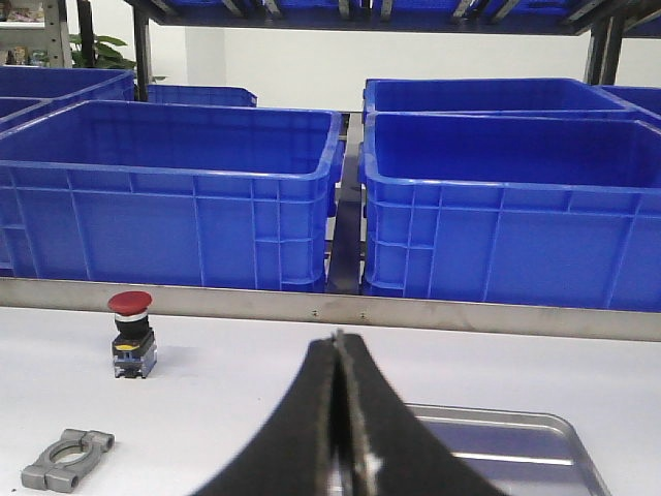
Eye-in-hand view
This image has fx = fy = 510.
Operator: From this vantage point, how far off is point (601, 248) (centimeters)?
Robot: 54.4 cm
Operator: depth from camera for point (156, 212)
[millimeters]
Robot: 570 mm
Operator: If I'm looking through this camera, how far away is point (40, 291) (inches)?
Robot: 24.3 in
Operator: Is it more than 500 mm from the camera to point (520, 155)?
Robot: yes
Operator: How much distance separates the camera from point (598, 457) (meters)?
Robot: 0.403 m
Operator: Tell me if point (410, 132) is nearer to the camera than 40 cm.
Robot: no
